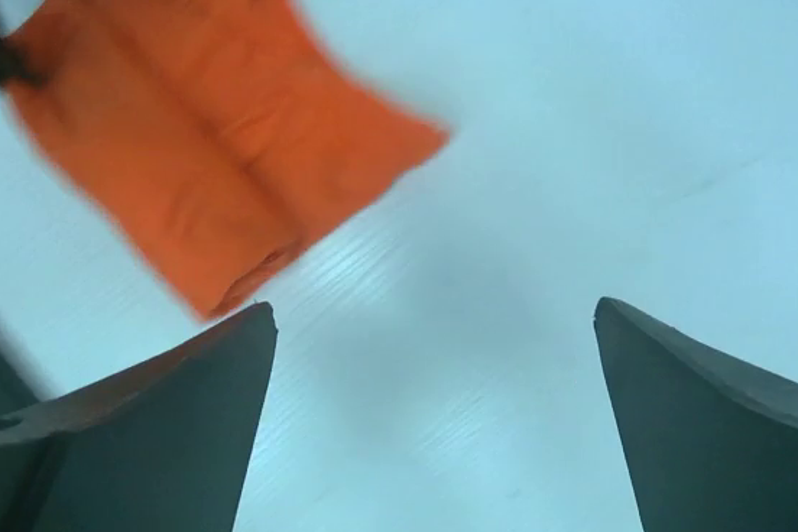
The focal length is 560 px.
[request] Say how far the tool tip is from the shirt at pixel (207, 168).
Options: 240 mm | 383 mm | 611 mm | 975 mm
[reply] 240 mm
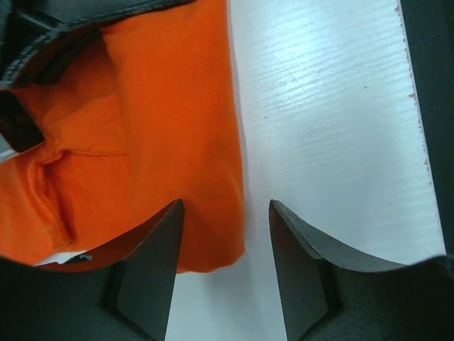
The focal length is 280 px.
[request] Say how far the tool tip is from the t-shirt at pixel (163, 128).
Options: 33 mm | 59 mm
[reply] 59 mm
